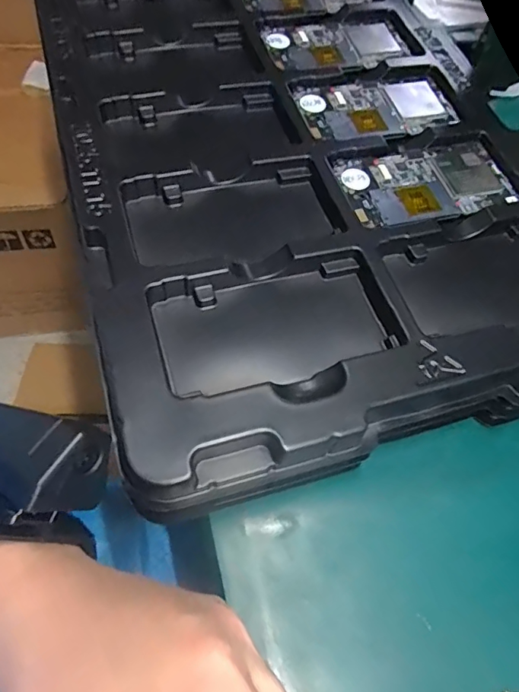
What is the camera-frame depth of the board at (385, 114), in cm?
37.2
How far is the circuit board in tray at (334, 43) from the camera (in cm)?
41.0
